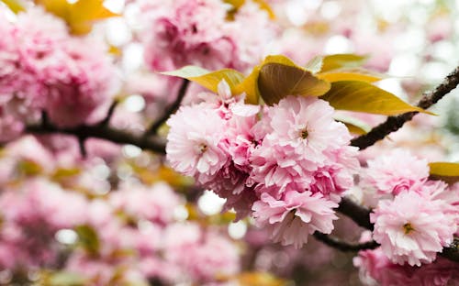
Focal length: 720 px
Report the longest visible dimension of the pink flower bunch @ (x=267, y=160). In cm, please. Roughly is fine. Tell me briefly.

Along its longest axis, the pink flower bunch @ (x=267, y=160) measures 12 centimeters.

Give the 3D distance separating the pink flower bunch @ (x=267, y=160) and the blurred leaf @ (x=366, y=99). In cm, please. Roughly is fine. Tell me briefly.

The pink flower bunch @ (x=267, y=160) and the blurred leaf @ (x=366, y=99) sit about 9 centimeters from each other.

